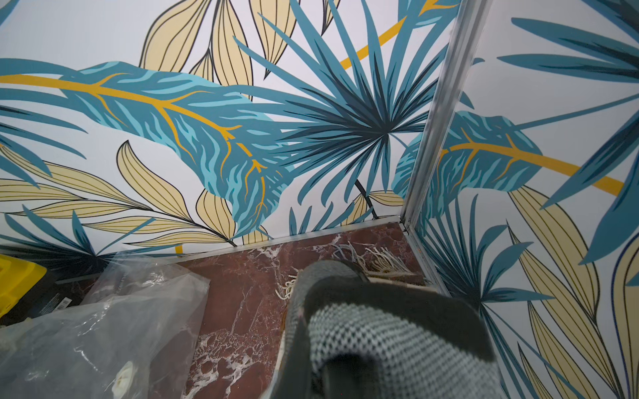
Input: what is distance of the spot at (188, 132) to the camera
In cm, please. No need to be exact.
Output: 44 centimeters.
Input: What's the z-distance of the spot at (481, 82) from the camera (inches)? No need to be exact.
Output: 15 inches.
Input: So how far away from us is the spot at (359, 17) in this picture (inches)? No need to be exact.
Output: 14 inches.
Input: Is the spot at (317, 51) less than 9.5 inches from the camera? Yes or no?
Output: No.
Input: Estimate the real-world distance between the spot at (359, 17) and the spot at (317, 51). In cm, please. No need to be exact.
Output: 8 centimeters.
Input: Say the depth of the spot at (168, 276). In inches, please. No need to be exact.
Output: 24 inches.
